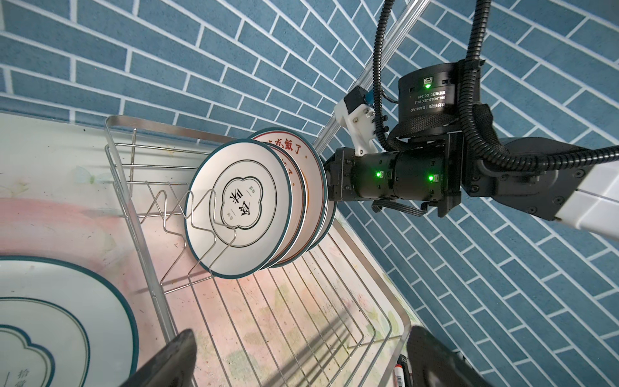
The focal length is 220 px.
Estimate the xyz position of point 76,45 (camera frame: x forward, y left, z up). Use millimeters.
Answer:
(311, 321, 224)

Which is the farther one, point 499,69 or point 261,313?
point 499,69

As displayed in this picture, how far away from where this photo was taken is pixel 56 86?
33.1cm

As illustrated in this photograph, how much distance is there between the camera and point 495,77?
510 millimetres

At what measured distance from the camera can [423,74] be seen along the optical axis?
0.194 meters

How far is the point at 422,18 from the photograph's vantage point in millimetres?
596

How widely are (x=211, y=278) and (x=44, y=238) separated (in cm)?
18.7

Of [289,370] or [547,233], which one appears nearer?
[289,370]

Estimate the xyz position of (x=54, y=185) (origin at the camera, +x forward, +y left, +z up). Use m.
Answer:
(0.283, 0.322, 0.033)

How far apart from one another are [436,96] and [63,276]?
0.403 metres

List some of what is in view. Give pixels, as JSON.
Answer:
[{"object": "wire dish rack", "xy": [168, 127]}]

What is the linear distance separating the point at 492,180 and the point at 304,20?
1.570 feet

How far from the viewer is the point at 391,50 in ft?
2.098

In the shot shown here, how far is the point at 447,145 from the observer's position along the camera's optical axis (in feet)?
0.663

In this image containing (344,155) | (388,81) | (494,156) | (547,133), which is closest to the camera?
(494,156)

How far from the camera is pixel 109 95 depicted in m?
0.374

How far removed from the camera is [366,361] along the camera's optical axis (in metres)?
0.390

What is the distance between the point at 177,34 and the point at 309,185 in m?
0.334
